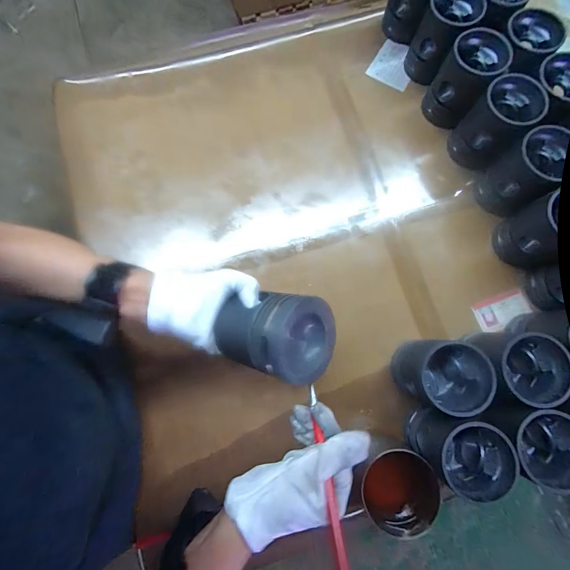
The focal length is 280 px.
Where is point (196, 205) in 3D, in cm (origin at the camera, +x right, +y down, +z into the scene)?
(-16.3, -14.7, 51.6)

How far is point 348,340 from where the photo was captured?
0.464m

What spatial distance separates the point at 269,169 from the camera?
1.683 feet

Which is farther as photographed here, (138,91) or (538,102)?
(138,91)

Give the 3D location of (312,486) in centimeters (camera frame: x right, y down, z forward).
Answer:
(2.3, 16.7, 23.1)

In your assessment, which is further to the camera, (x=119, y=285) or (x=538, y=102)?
(x=538, y=102)

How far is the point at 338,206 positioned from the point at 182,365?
382mm

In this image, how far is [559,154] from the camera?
0.431m

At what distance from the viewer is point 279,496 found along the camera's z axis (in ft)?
0.769

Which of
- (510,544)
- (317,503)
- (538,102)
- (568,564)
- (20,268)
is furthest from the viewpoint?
(510,544)

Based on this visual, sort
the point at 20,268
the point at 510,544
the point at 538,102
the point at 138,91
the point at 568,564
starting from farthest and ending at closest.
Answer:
the point at 510,544, the point at 568,564, the point at 138,91, the point at 538,102, the point at 20,268

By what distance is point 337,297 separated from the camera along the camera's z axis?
478 millimetres

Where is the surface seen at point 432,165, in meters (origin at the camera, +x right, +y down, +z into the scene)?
(0.283, -0.228, 0.536)

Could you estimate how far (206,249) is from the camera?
1.648 feet

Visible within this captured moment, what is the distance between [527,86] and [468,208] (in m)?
0.192

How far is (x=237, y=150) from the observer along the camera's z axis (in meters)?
0.533

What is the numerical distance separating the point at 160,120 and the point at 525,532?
2.230 meters

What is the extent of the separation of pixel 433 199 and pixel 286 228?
274 mm

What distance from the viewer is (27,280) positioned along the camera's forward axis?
28.5 centimetres

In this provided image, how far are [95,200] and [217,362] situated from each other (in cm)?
36.9

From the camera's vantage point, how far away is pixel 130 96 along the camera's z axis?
1.838ft

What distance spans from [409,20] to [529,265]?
0.524 meters
